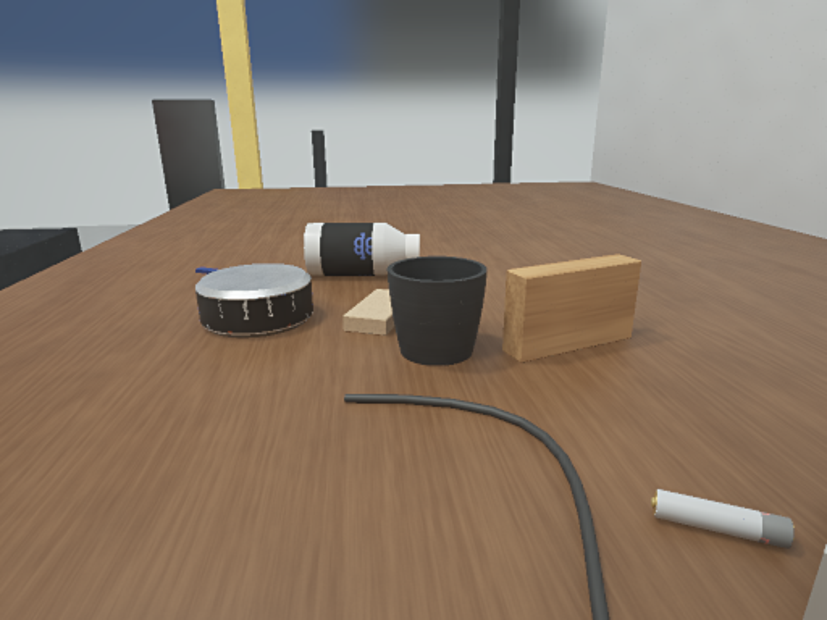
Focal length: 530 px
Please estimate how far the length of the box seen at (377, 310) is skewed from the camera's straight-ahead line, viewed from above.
17°
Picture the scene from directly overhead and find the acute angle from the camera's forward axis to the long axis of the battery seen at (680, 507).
68°
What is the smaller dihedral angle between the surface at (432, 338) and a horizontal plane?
81°
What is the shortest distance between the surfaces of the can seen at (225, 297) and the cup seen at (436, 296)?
7.8 centimeters
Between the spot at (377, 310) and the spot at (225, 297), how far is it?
10.7 centimeters
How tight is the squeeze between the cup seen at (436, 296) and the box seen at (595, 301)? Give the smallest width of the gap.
1.2 centimeters
